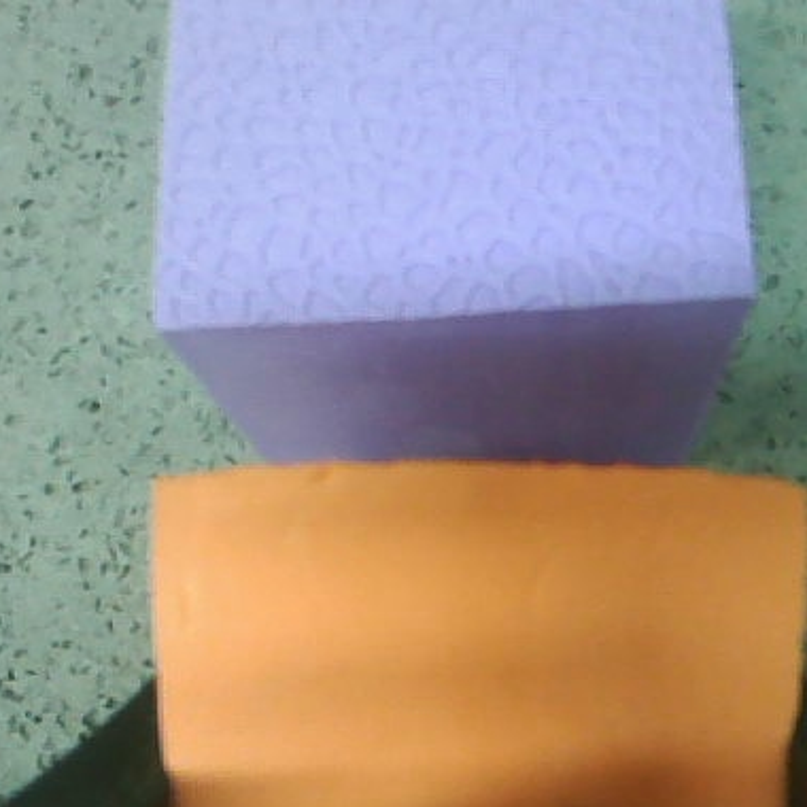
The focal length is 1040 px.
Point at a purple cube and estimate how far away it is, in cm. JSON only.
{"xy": [453, 221], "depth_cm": 10.5}
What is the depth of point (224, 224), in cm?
10.7
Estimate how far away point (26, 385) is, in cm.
17.0
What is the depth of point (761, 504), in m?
0.089
